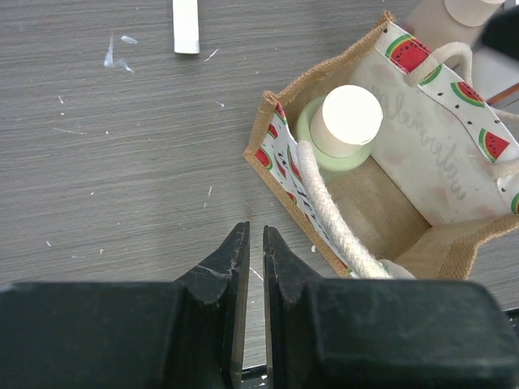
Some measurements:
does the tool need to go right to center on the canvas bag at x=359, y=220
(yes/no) Yes
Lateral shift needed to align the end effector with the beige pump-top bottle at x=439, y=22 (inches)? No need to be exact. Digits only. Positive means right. 7
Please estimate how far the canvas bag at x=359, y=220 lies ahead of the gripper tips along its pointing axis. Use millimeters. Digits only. 137
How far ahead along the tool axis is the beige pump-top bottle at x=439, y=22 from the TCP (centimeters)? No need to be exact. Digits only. 23
